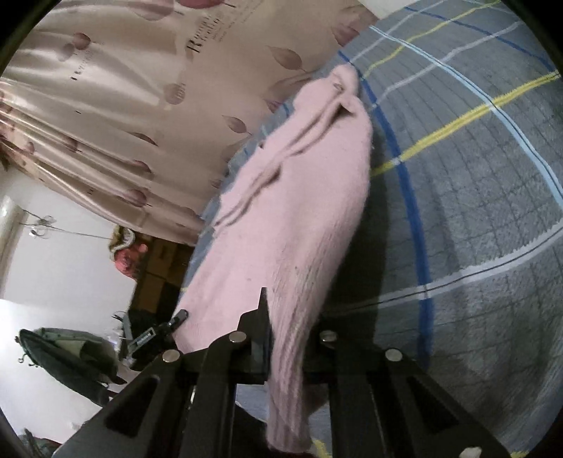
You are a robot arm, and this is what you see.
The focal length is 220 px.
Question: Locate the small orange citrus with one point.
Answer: This photo doesn't show any small orange citrus.

Question: The leaf-patterned curtain seen at (123, 116): more than 9.4in from the lens or not? Yes or no?
Answer: Yes

Question: From where this photo was taken, how far away is pixel (414, 262)? Reply in plain English.
Answer: The camera is separated from pixel (414, 262) by 4.6in.

